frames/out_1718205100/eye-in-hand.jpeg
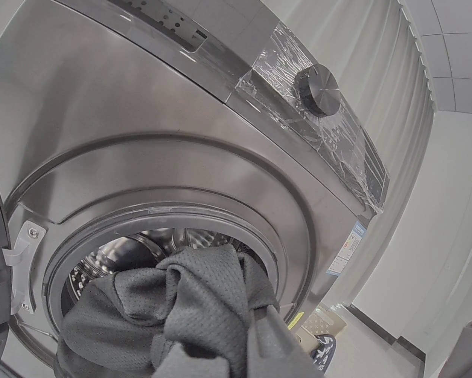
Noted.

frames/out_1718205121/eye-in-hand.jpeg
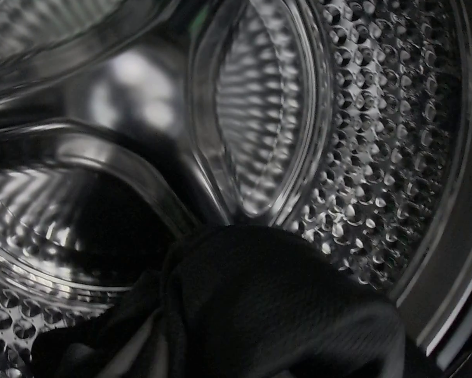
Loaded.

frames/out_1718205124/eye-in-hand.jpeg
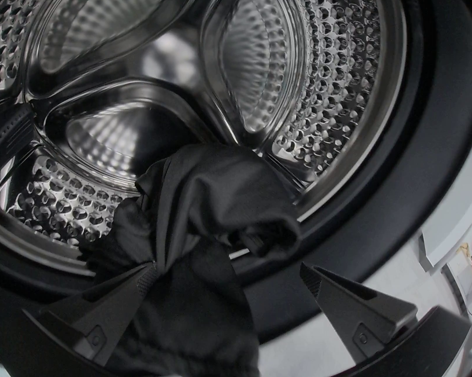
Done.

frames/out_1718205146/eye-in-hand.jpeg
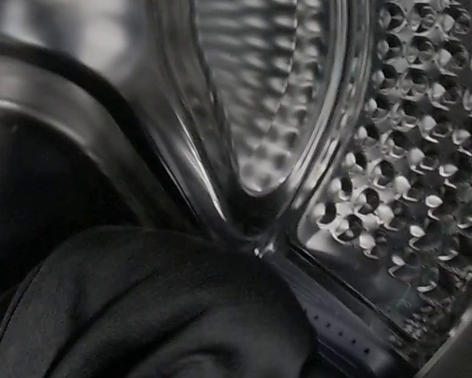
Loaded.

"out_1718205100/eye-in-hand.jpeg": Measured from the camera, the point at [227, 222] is 20.5 cm away.
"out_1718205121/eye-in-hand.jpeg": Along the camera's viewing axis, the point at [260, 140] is 24.2 cm out.
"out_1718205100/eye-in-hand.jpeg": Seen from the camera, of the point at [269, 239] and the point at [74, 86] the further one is the point at [269, 239].
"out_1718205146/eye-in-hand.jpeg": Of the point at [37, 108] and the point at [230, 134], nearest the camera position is the point at [37, 108].
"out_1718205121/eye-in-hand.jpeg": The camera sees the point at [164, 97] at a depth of 15.4 cm.
